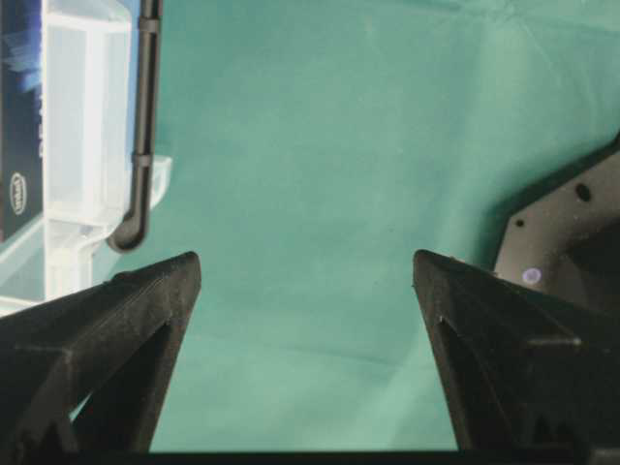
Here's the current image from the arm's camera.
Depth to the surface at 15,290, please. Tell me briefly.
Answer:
Around 279 millimetres.
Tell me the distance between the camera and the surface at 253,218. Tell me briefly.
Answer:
About 412 millimetres.
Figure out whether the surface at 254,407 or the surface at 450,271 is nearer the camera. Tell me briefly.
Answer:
It's the surface at 450,271.
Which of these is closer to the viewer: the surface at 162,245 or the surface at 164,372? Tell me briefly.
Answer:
The closer one is the surface at 164,372.
